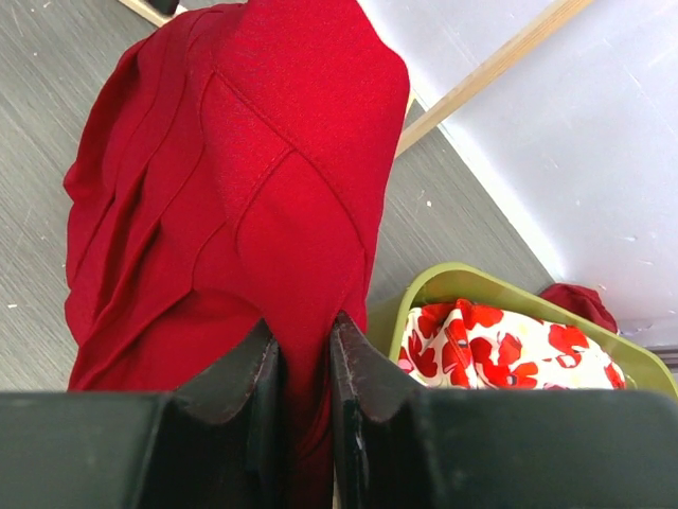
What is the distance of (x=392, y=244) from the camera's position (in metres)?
0.622

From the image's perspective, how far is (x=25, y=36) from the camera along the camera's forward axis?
48.4cm

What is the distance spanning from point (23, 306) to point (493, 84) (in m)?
0.628

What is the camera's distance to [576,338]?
19.00 inches

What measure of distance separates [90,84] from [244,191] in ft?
1.604

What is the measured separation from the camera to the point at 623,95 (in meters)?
0.547

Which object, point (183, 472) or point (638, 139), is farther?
point (638, 139)

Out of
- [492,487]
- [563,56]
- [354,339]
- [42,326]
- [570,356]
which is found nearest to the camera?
[492,487]

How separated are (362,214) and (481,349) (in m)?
0.375

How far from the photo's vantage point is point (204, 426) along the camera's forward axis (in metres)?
0.044

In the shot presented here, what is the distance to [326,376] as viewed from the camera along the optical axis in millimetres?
119

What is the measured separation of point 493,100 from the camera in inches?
25.75

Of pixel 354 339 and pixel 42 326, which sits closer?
pixel 354 339

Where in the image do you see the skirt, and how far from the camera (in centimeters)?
(295, 159), 12.6 centimeters

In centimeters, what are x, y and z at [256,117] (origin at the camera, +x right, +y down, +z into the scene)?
(-2.3, -3.8, 12.7)

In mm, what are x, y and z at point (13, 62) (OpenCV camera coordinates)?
(-351, -207, 473)

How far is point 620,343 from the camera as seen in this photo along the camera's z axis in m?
0.512

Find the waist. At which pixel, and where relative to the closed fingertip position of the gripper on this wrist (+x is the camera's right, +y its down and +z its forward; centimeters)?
(305,323), offset (0.2, -0.2, -2.8)

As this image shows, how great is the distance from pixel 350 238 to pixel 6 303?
43.1cm
